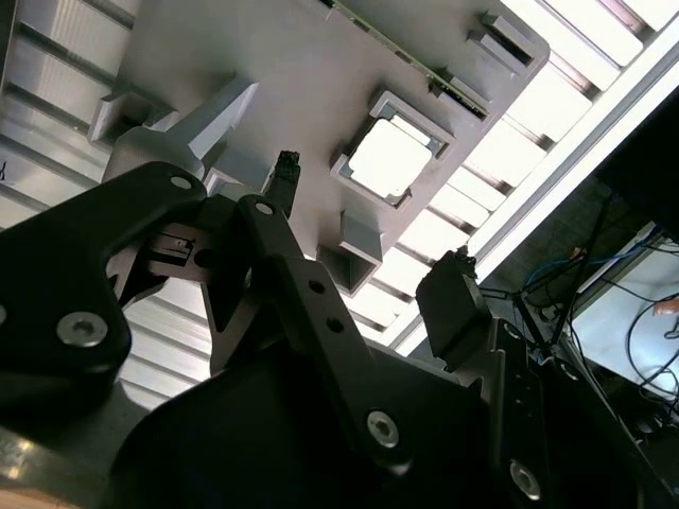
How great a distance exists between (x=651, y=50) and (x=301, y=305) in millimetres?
295

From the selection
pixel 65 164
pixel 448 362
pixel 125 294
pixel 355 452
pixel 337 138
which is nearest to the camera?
pixel 355 452

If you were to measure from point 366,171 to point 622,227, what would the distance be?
1241mm

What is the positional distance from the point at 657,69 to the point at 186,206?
0.992ft

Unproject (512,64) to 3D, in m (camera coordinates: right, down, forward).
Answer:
(0.097, -0.105, 0.232)

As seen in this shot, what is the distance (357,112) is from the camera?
0.270 meters

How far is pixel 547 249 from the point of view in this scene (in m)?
1.336

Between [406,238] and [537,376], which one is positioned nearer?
[537,376]

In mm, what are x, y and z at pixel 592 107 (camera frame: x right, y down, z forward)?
(167, -95, 272)

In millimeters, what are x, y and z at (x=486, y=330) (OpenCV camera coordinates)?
(43, 23, 122)

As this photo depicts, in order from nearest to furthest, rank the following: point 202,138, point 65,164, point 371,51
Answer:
point 202,138, point 371,51, point 65,164

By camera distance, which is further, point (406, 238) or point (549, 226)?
point (549, 226)

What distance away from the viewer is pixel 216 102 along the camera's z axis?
0.679 ft

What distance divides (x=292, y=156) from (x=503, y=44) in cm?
16.0

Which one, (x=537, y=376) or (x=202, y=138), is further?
(x=202, y=138)

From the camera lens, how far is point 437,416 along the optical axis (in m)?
0.079

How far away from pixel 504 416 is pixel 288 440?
0.139 ft

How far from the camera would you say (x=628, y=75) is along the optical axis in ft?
0.857

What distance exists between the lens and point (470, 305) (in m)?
0.129

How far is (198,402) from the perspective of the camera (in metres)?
0.061

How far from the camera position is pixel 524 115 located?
275 millimetres

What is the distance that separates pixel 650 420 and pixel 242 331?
6.819 ft

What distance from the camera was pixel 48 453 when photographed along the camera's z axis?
53 millimetres
